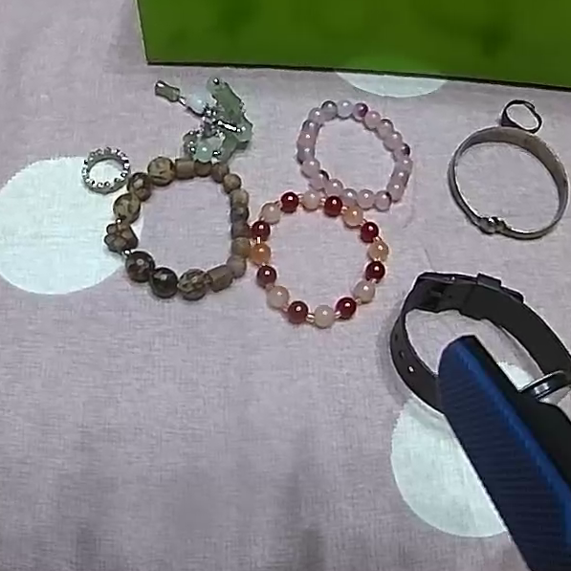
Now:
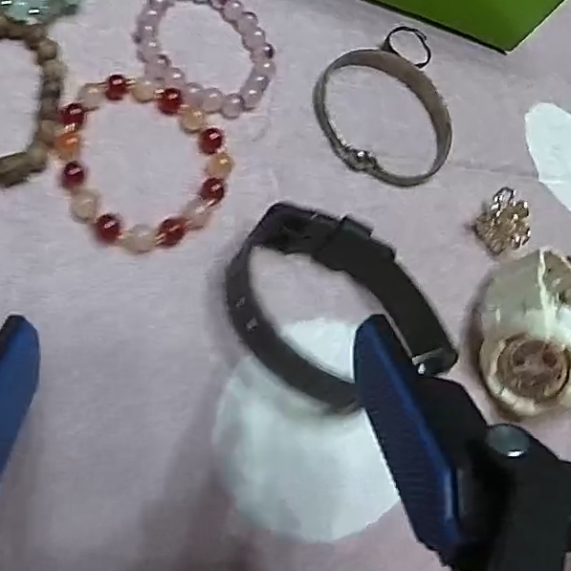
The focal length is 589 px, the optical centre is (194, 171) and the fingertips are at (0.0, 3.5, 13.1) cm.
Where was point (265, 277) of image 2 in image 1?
[421, 333]
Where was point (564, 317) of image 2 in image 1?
out of view
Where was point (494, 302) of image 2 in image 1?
out of view
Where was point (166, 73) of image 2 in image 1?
[327, 184]
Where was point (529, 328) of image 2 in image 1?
out of view
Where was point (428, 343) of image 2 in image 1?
[556, 366]
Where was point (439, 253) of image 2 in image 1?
[568, 291]
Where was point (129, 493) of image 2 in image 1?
[330, 512]
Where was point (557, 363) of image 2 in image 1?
out of view
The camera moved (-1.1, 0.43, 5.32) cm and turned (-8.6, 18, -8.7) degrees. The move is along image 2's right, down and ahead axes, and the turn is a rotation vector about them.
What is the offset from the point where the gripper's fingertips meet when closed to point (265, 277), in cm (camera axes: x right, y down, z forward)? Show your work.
Match in image 1: (421, 333)
Lens distortion: too large to triangulate
Depth ≈ 18.0 cm
Right of the camera = (x - centre x) × depth / focal length = (265 - 194) × 18.0 / 589 = 2.2 cm
Down from the camera = (y - centre y) × depth / focal length = (277 - 171) × 18.0 / 589 = 3.2 cm
Offset = (right, down, depth) - fingertips = (2.2, 3.2, 18.0) - (0.0, 3.5, 13.1) = (2.2, -0.3, 4.9) cm
Would the fingertips close on that exact spot? no
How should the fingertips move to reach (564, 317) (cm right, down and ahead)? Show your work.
Match in image 1: out of view, so can't triangulate
Depth ≈ 16.2 cm
Right of the camera ≈ 12.2 cm
Down from the camera ≈ 4.8 cm
Offset = (right, down, depth) - fingertips = (12.2, 4.8, 16.2) - (0.0, 3.5, 13.1) = (12.2, 1.3, 3.1) cm
Would the fingertips close on that exact spot? no
